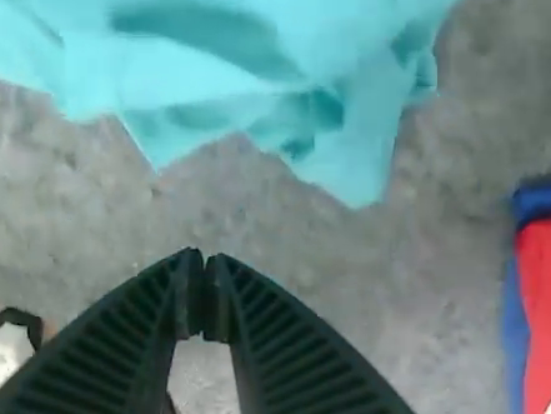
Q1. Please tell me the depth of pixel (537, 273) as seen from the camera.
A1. 21.8 centimetres

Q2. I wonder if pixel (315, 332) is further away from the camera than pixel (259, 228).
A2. nope

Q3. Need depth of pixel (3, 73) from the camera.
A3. 19.7 centimetres

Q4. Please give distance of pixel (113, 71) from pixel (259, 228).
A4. 8.4 centimetres

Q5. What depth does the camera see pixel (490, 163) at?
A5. 22.2 centimetres

